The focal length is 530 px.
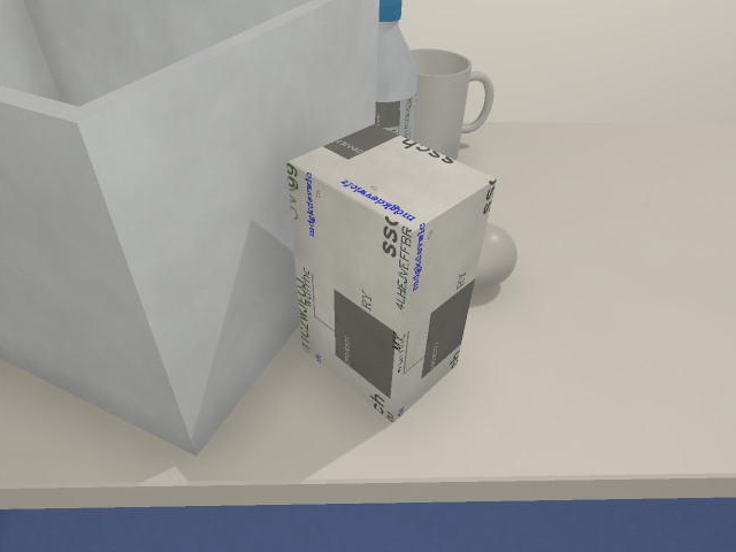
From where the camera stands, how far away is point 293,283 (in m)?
0.38

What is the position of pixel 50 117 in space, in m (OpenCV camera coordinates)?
(-0.114, -0.057, 0.187)

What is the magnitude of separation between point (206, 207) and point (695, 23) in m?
1.02

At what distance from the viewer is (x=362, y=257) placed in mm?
283

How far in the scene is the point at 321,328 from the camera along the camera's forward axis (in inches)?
14.06

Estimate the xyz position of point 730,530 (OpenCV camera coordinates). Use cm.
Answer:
(63.8, 44.8, 93.1)

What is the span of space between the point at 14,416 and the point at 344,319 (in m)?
0.23

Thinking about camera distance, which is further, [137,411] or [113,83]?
[113,83]

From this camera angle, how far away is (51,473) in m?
0.32

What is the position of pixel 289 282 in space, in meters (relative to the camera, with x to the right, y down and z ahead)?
(-0.057, 0.004, 0.374)

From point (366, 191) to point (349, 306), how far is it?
0.258ft

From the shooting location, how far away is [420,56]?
600 millimetres

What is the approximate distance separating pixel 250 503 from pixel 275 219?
0.590 feet

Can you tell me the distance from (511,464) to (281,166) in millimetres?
232

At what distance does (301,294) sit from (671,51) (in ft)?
3.11

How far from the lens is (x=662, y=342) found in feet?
1.35

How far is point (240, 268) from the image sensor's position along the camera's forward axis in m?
0.31

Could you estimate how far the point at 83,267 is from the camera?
243 mm

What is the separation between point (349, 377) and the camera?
363mm
